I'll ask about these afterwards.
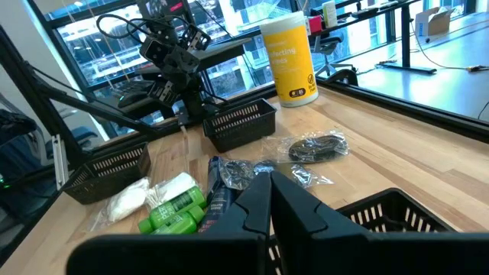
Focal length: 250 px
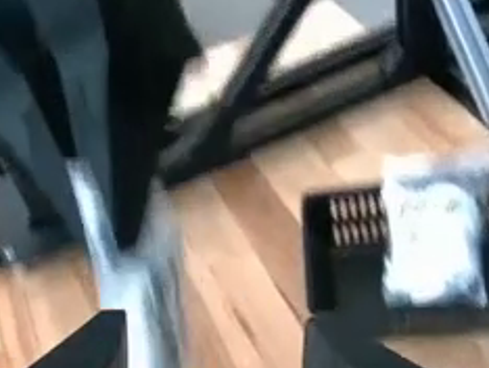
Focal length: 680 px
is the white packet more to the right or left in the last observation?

Right.

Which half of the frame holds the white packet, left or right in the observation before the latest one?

Left.

